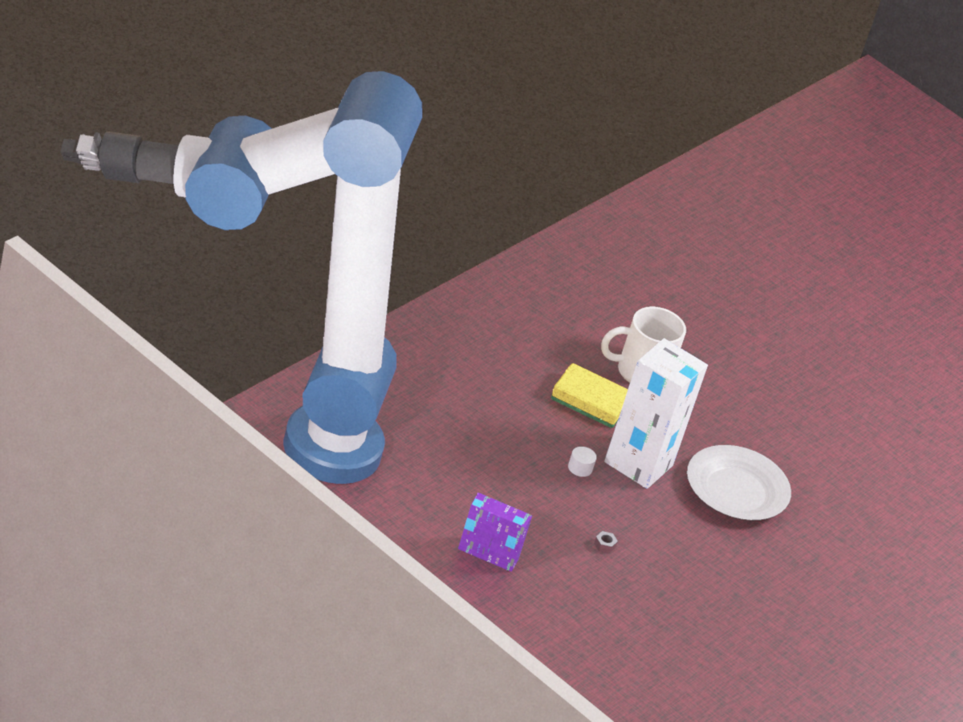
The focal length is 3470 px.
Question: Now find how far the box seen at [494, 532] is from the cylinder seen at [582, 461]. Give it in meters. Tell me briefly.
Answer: ~0.24 m

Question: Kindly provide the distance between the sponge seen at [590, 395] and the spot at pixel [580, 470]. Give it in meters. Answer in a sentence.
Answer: The distance is about 0.14 m.

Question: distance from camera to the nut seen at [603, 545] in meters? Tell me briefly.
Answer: 4.65 m or so.

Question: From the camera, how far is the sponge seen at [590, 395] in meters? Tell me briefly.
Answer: Estimated at 4.86 m.

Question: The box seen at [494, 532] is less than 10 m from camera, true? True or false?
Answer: True.

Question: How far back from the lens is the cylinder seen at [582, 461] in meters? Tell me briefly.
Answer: Maybe 4.75 m.

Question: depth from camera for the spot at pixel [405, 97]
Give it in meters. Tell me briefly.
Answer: Depth: 4.34 m.

